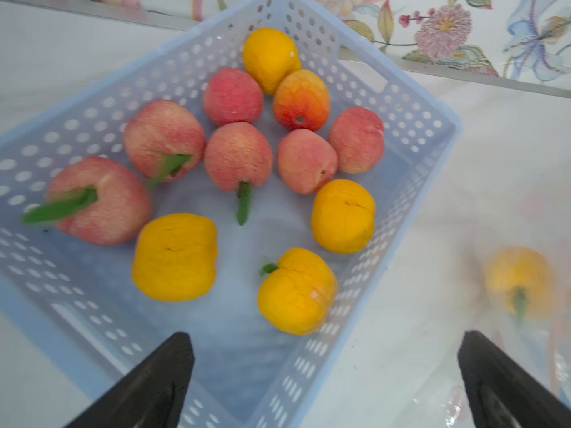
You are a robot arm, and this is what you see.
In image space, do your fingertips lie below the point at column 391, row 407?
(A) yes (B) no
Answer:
B
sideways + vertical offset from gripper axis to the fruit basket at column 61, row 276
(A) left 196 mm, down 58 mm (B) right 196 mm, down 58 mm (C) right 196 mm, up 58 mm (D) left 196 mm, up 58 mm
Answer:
A
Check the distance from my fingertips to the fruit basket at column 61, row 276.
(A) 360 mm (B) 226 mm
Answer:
B
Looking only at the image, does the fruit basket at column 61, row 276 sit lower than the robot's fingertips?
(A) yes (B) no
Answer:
B
